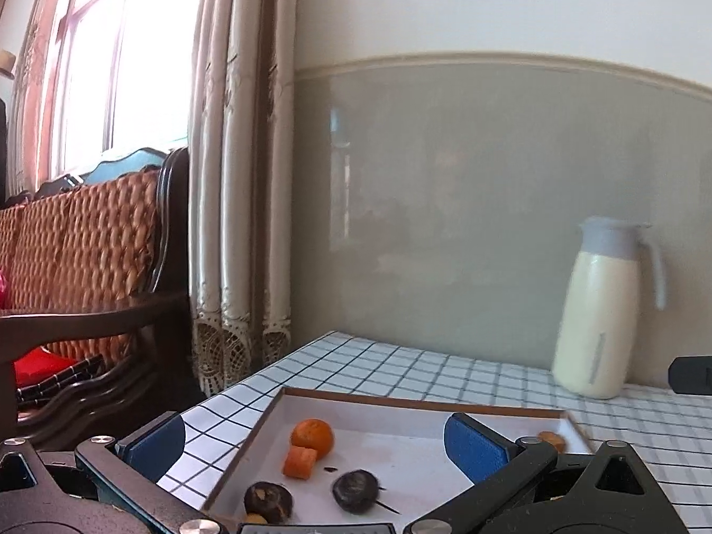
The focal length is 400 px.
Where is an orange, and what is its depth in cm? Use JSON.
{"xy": [311, 434], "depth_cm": 36.7}
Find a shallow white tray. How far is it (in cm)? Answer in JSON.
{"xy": [394, 439], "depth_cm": 41.3}
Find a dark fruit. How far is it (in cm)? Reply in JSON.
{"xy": [270, 500], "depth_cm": 28.2}
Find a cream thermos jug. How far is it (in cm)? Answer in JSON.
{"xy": [596, 333], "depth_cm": 46.9}
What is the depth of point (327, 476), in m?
0.349
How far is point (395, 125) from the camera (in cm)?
66.7
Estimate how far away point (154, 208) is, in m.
0.804
